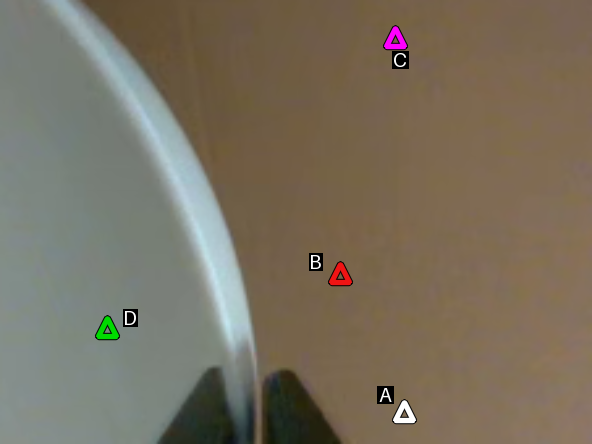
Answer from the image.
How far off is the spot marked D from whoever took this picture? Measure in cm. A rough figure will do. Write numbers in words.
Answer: Thirteen centimetres
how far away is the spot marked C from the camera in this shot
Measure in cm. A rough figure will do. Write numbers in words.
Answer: Thirty-one centimetres
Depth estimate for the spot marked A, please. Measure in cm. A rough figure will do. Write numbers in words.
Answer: Thirty-four centimetres
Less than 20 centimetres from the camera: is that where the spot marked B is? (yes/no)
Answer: No
